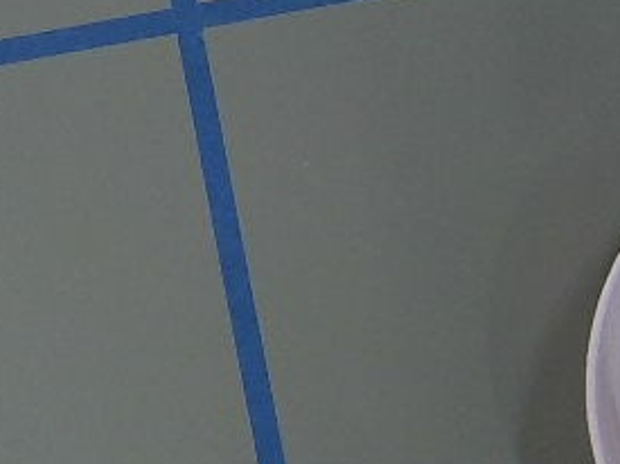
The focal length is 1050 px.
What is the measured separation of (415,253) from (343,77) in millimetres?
72

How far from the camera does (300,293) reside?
0.394 m

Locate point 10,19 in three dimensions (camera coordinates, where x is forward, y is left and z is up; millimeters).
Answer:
(391, 114, 82)

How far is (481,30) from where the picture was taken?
1.334 ft

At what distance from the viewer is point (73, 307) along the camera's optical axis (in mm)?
386

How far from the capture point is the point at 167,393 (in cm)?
38.7

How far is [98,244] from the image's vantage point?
388mm

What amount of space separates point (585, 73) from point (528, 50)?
0.076 ft

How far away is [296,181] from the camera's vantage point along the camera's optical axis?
397mm

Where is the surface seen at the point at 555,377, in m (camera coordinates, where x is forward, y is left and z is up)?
(0.400, -0.091, -0.054)

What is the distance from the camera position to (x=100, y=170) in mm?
390

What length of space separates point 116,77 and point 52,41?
0.028 metres

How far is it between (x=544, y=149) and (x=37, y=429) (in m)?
0.217

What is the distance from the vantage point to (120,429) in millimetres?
385

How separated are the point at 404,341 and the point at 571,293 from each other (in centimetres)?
6.5

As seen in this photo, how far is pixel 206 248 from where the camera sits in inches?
15.42

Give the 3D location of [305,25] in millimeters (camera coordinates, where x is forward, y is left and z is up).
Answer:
(401, 2, 79)
